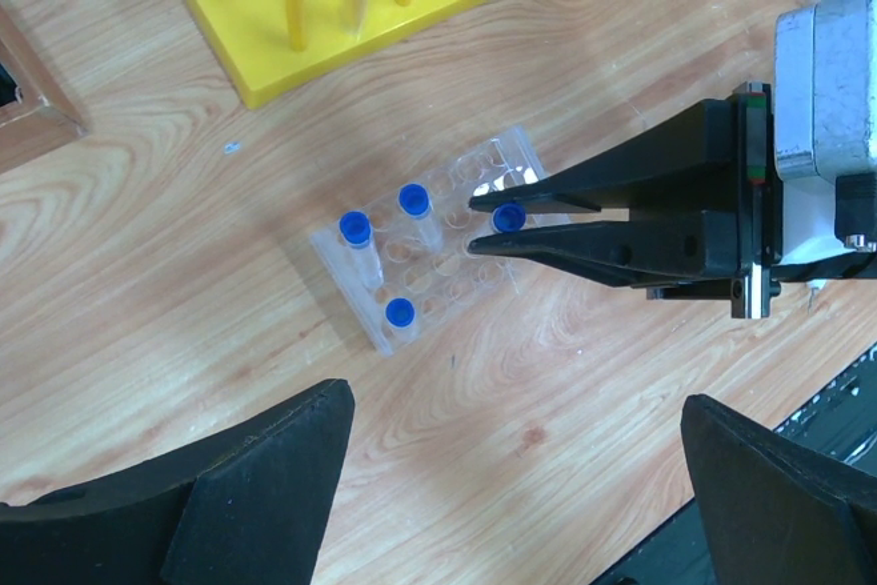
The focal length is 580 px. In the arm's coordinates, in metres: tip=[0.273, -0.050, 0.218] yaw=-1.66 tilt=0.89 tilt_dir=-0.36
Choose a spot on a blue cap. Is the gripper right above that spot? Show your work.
Blue cap: at (413, 200)
Going straight down, the gripper lands at: (409, 346)
Gap right in the image: about -0.010 m
Gap up in the image: about 0.070 m
Image right, in the arm's axes = (cos(yaw), sin(yaw)) = (cos(-1.66), sin(-1.66)) = (-0.089, -0.996)
Image up, in the arm's axes = (-sin(yaw), cos(yaw)) = (0.996, -0.089)
Move = gap right * image right + gap up * image up = -0.010 * (-0.089, -0.996) + 0.070 * (0.996, -0.089) = (0.071, 0.004) m
Goal = tip + move = (0.273, -0.050) + (0.071, 0.004) = (0.344, -0.046) m
Distance to move = sqrt(0.071^2 + 0.004^2) = 0.071 m
Lined up (within 0.02 m)? 0.071 >= 0.02, so no
